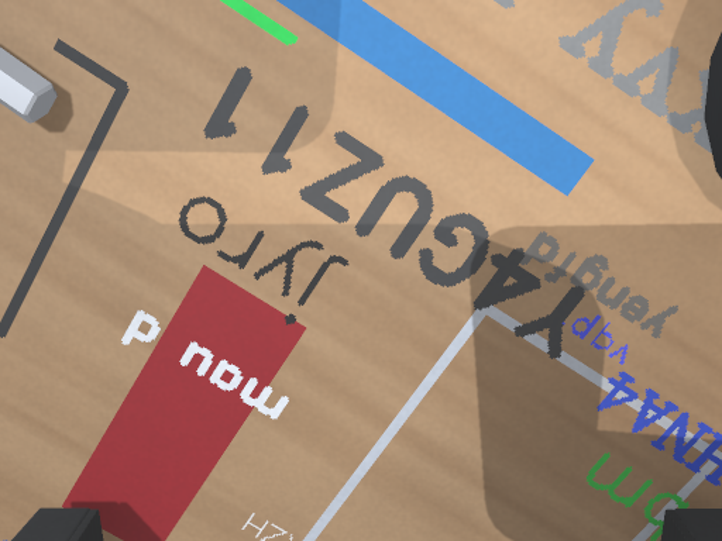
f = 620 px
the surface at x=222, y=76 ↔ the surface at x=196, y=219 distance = 2 cm
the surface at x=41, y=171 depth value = 8 cm
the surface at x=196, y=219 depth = 8 cm
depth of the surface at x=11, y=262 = 8 cm
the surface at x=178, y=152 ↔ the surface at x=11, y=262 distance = 3 cm
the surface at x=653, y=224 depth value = 8 cm
